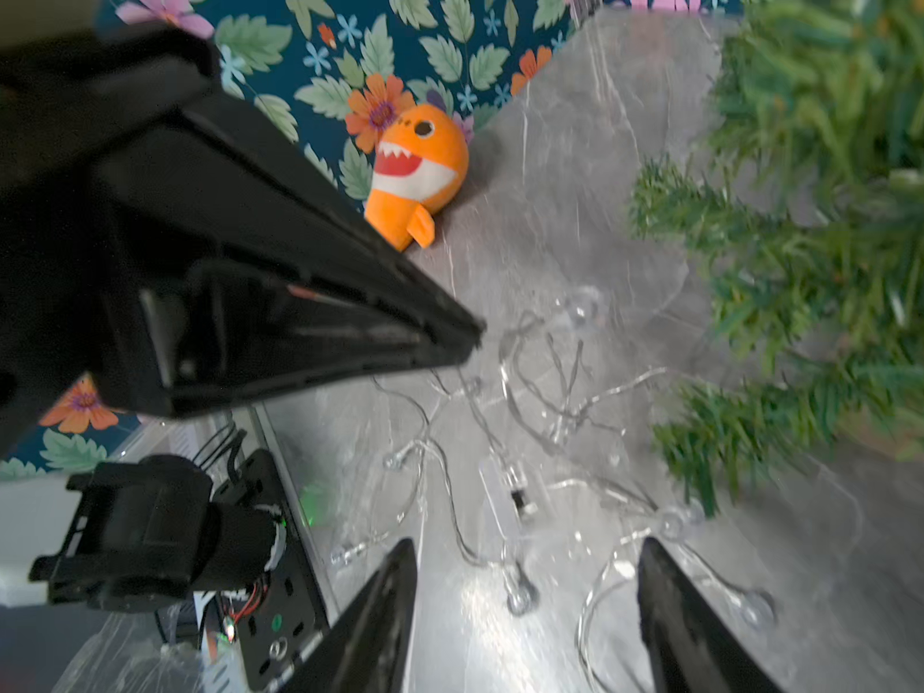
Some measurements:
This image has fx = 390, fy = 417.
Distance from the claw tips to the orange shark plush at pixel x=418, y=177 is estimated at 0.43 m.
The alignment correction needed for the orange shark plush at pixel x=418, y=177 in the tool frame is 0.11 m left and 0.04 m up.
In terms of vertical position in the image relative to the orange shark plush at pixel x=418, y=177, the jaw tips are further down.
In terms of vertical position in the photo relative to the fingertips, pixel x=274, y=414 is further up.
